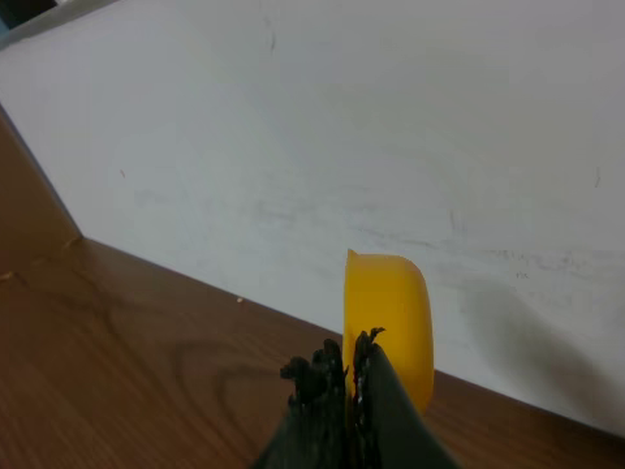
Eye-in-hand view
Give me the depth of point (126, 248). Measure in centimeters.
76.5 centimetres
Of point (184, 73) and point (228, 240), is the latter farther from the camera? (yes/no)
Yes
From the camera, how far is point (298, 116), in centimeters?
32.6 centimetres
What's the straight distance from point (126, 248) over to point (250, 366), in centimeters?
42.8 centimetres
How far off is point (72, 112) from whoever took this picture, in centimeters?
61.0 centimetres
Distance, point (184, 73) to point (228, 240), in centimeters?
18.9 centimetres
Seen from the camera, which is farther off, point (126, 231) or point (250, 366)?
Point (126, 231)
